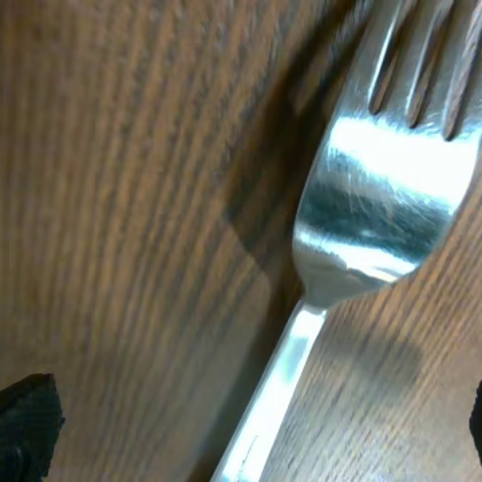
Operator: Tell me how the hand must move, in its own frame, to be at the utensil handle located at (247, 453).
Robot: Left: 0.004 meters; down: 0.031 meters; forward: 0.011 meters
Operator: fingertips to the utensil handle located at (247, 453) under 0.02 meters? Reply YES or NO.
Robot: NO
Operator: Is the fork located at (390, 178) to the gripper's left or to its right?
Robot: Right
